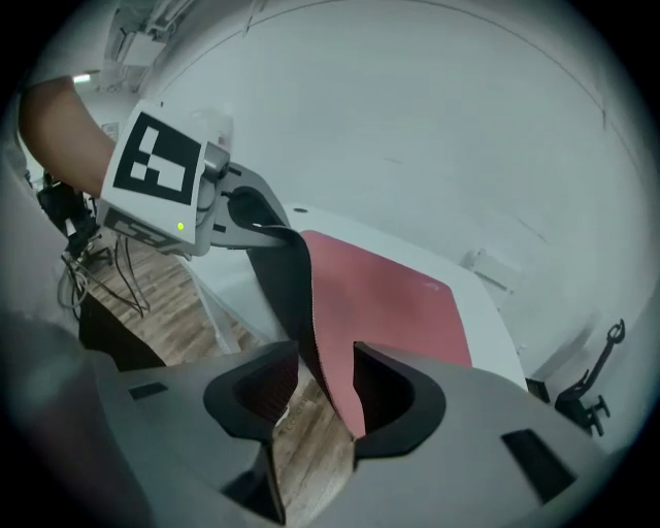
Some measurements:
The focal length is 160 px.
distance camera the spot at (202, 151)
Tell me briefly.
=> From where the picture was taken, the spot at (202, 151) is about 3.1 inches away.
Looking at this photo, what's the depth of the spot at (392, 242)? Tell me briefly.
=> The estimated depth of the spot at (392, 242) from the camera is 21.6 inches.
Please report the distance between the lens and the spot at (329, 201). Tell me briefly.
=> The spot at (329, 201) lies at roughly 32.1 inches from the camera.
